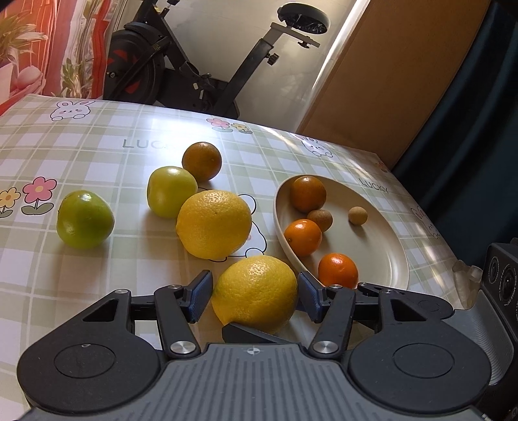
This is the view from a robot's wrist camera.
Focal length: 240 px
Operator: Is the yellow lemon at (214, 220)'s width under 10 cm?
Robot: yes
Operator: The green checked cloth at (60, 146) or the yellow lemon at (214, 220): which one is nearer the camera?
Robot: the yellow lemon
